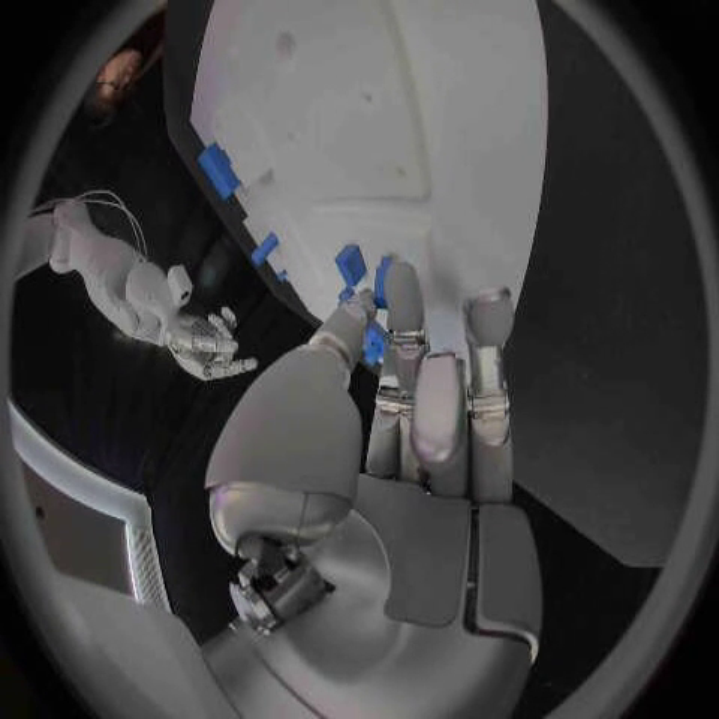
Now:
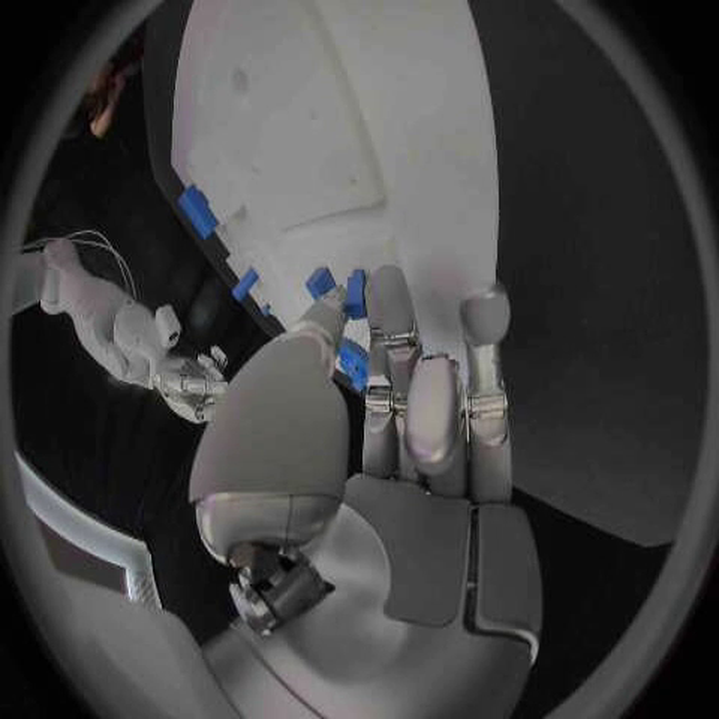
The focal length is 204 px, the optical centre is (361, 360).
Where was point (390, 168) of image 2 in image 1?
[438, 167]
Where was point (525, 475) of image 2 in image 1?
[521, 471]
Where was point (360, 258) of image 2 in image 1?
[395, 243]
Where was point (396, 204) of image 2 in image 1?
[439, 201]
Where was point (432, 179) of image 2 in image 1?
[479, 187]
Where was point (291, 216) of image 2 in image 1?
[326, 190]
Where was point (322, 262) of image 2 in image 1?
[353, 241]
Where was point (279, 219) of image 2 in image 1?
[311, 191]
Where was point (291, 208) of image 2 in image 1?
[327, 183]
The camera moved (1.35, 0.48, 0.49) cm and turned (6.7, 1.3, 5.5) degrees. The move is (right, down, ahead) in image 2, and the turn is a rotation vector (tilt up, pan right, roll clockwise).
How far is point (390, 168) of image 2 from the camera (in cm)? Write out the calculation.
In image 1: (438, 167)
Lens distortion: too large to triangulate
Estimated depth ≈ 7.3 cm
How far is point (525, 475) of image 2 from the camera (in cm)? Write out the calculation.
In image 1: (521, 471)
Lens distortion: too large to triangulate
Estimated depth ≈ 19.5 cm
